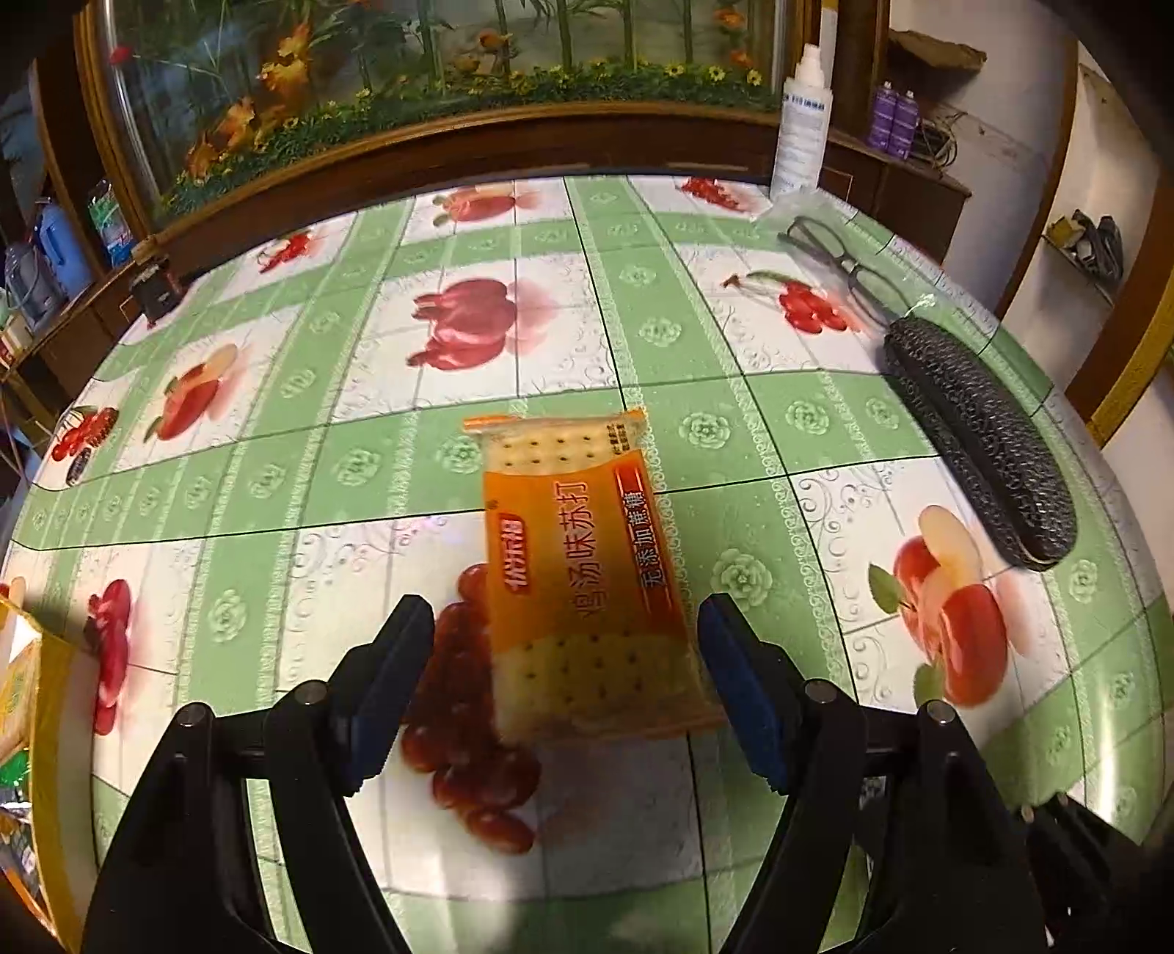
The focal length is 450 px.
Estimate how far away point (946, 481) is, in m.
0.162
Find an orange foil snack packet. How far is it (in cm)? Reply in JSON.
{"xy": [593, 647], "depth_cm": 11.6}
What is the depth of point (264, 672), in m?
0.131
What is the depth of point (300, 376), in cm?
22.4
